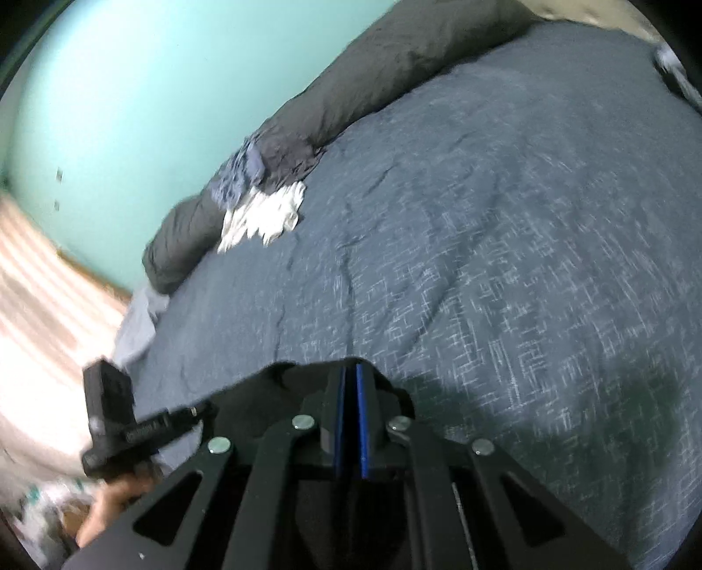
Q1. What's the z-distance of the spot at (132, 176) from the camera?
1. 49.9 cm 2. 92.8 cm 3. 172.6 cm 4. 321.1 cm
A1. 2

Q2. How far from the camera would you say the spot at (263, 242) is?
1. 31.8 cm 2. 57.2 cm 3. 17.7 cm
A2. 2

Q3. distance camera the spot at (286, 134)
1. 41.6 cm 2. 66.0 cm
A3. 2

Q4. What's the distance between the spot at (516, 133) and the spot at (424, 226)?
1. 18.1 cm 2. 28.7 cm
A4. 1

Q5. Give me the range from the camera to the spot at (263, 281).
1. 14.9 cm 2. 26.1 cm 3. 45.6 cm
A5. 3

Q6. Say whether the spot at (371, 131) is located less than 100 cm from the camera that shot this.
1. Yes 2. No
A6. 1

